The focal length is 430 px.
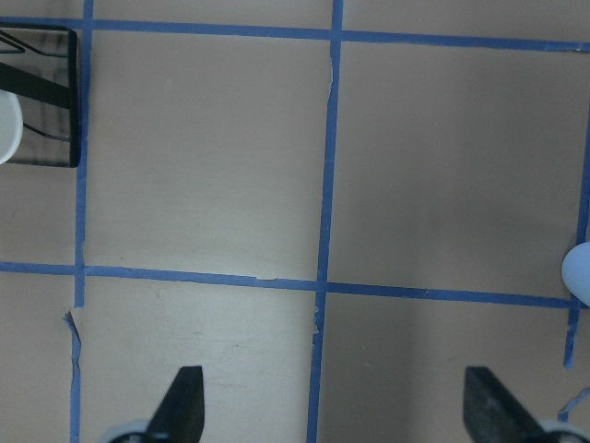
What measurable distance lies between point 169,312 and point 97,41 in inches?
10.73

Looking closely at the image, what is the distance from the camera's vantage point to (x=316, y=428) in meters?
0.423

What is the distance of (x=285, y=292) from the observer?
1.370 ft

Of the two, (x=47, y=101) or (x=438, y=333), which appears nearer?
(x=47, y=101)

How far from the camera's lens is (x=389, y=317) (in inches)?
16.33

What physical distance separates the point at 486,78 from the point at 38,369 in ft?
1.718

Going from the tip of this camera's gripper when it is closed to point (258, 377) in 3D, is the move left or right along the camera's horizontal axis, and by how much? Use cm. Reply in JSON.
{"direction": "left", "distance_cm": 5.1}

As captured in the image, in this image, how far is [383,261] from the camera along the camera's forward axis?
1.352ft

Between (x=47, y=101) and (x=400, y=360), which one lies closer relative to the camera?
(x=47, y=101)

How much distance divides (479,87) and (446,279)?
0.183m

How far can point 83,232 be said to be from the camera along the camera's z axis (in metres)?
0.423

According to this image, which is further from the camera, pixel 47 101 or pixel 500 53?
pixel 500 53

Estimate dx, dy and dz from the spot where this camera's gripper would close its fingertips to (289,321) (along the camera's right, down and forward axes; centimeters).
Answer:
(-2.0, 3.9, 25.8)

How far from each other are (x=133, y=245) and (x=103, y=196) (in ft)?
0.186

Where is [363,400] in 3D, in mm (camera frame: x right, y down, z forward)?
(65, 174, 420)

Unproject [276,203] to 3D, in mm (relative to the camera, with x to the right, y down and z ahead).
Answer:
(-21, -19, 414)

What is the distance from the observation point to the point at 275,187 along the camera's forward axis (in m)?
0.413

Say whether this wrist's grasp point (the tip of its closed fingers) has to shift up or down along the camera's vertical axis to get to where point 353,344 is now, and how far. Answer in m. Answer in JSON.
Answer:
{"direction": "down", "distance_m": 0.061}

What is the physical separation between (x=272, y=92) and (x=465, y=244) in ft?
0.767

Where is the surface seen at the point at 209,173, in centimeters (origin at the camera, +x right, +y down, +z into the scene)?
(-8.5, -4.9, 41.5)

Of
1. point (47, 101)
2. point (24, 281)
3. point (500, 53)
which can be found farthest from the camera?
point (24, 281)

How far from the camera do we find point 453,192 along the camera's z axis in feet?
1.333

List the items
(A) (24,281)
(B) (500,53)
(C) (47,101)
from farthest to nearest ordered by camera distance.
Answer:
(A) (24,281)
(B) (500,53)
(C) (47,101)

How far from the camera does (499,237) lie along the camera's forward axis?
0.407 meters

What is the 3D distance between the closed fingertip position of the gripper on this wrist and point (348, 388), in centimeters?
28.3

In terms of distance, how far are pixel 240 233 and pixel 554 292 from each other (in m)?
0.306

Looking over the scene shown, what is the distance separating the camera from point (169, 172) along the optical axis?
41.6cm
